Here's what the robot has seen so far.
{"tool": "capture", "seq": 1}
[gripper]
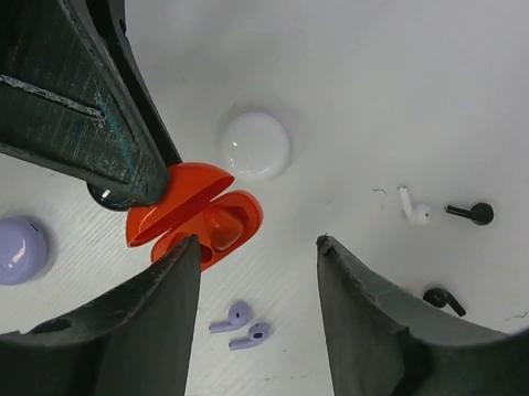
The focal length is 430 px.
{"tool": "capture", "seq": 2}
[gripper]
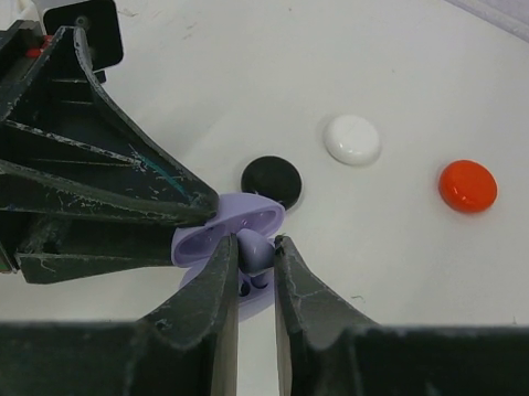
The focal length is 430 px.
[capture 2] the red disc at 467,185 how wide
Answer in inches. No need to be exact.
2in
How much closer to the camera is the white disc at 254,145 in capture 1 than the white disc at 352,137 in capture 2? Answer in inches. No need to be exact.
3in
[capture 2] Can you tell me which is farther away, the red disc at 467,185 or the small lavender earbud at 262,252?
the red disc
